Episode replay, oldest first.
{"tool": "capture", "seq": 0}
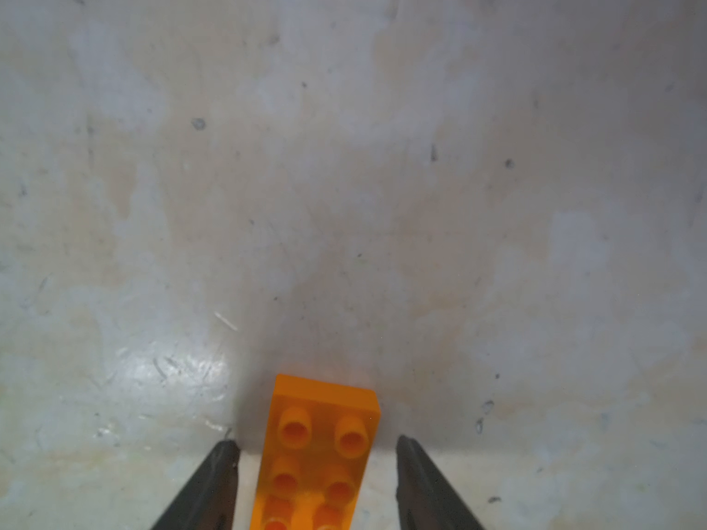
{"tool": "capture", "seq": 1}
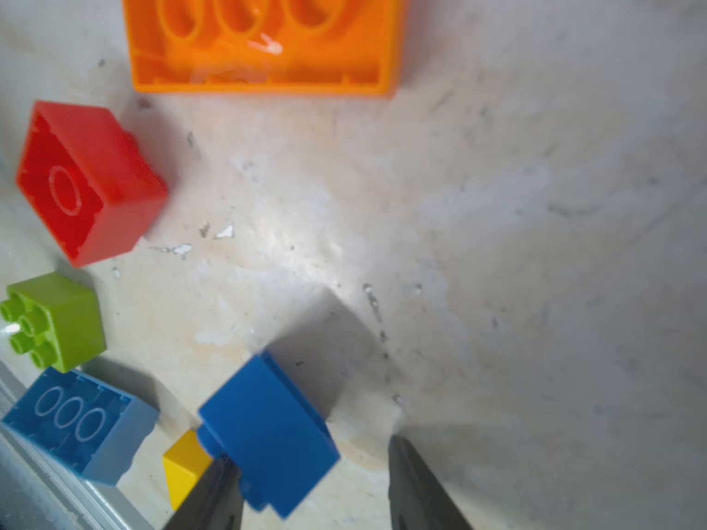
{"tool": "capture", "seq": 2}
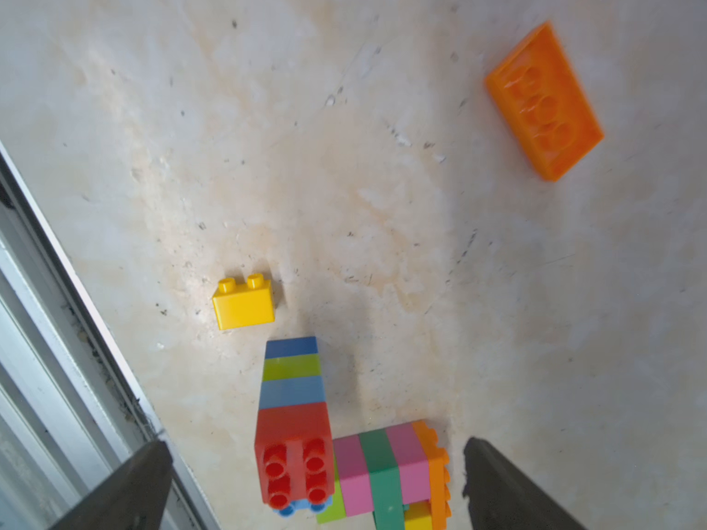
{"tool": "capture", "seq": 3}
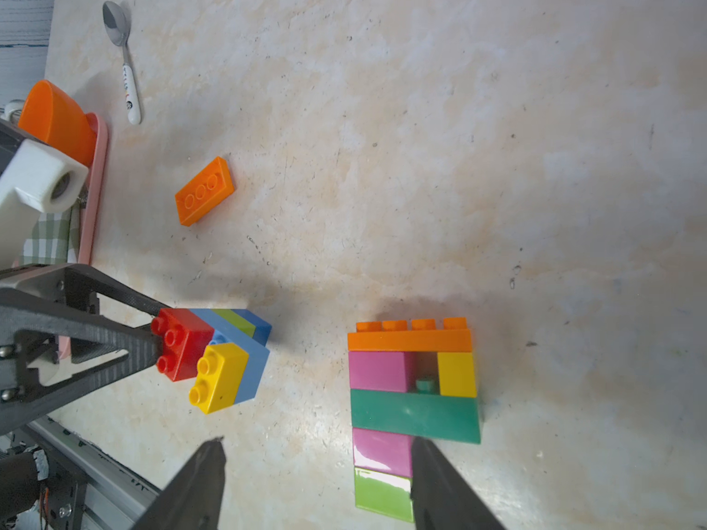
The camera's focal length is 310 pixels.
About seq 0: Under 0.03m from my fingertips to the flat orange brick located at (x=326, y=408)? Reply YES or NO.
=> YES
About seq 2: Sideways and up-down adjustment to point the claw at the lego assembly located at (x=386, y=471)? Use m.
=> 0.041 right / 0.102 down
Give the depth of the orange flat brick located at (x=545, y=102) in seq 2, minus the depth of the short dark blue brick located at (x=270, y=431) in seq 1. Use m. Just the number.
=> 0.069
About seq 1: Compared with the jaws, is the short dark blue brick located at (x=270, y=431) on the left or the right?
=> left
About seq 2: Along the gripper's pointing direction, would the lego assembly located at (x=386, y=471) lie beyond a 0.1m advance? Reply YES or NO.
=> NO
